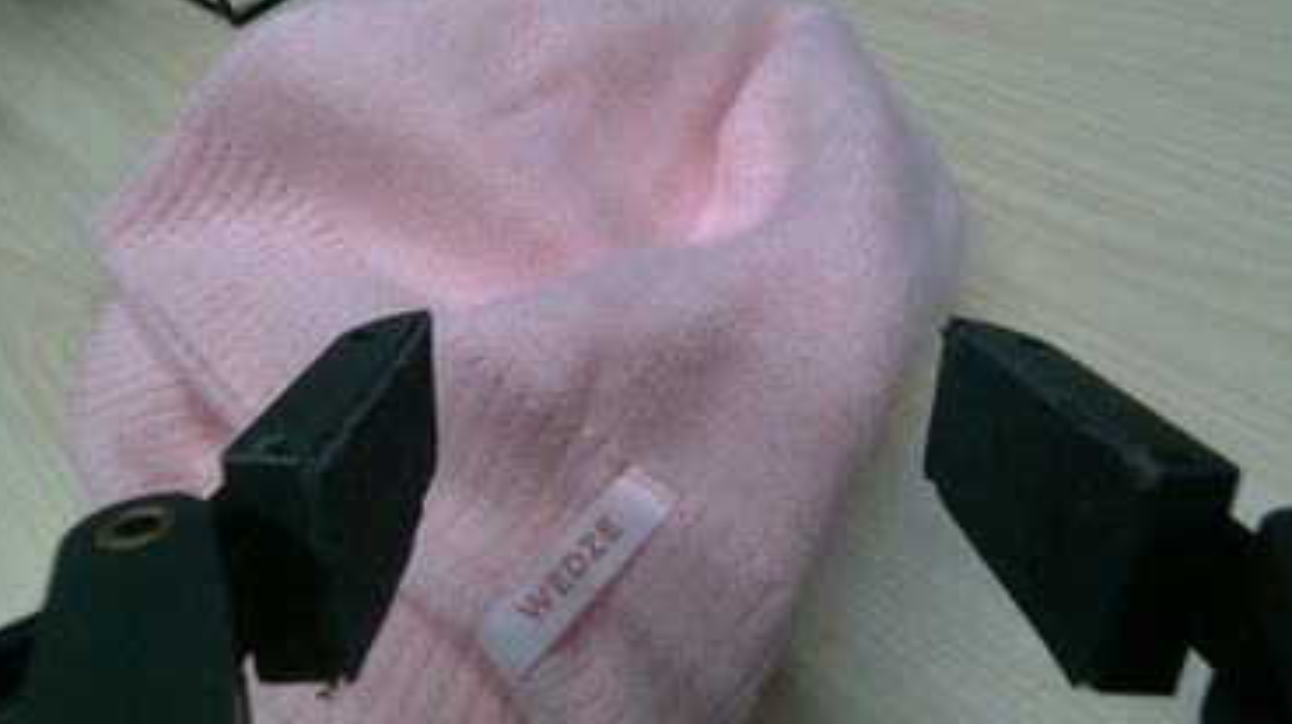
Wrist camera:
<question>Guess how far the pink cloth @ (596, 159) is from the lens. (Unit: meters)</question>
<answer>0.174</answer>
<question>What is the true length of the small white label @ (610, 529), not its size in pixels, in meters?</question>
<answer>0.037</answer>
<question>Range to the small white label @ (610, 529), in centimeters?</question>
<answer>12.9</answer>
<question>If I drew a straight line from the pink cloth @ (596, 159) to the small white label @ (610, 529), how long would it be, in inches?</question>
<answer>3.3</answer>
